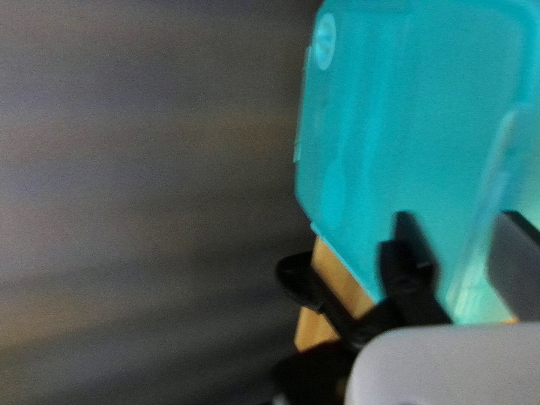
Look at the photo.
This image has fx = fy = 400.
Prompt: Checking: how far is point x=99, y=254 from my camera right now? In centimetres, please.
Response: That's 58.1 cm.

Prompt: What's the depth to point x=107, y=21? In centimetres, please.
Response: Roughly 46.5 cm from the viewpoint.

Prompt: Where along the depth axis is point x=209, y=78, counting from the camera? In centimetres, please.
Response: I'd estimate 53.1 cm.

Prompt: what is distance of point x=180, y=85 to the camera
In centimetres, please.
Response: The depth is 52.2 cm.

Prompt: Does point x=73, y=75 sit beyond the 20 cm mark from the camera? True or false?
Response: True.

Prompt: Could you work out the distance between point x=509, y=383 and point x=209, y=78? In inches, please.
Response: Close to 20.4 in.

